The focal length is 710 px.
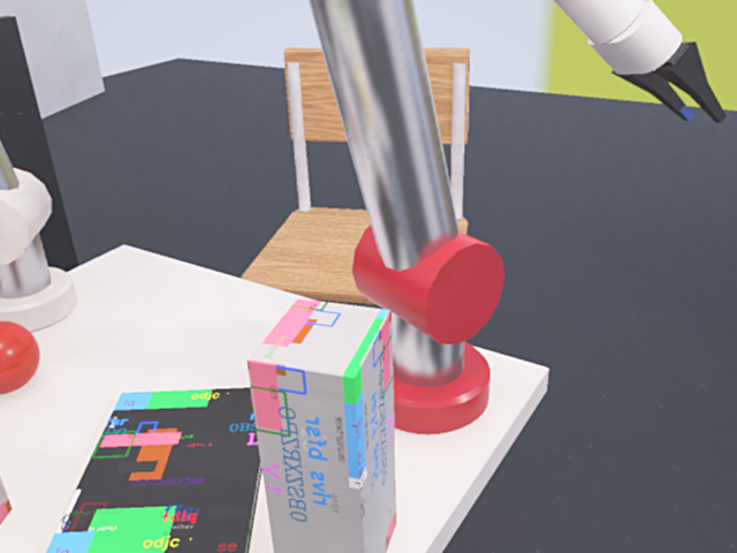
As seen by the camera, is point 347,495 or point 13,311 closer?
point 347,495

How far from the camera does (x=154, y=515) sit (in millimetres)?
515

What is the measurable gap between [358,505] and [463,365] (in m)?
0.231

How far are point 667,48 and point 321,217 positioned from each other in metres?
1.118

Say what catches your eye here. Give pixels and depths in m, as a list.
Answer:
- box (327, 427): 0.394 m

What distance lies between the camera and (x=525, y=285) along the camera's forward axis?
2.342 meters

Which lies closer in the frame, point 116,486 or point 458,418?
point 116,486

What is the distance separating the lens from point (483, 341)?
2.052 m

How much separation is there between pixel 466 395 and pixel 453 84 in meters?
1.100

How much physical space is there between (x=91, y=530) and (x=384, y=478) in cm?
21.9

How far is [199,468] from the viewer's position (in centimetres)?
55.8

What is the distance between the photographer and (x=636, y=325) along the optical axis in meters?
2.098

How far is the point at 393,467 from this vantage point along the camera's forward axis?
48.3cm

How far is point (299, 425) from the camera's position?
0.399 m

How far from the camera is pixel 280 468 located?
0.420 m

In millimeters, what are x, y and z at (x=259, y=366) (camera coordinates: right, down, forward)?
(-60, 50, 388)

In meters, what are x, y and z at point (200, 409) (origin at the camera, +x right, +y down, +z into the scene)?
(-0.148, 0.117, 0.623)

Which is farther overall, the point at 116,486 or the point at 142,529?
the point at 116,486
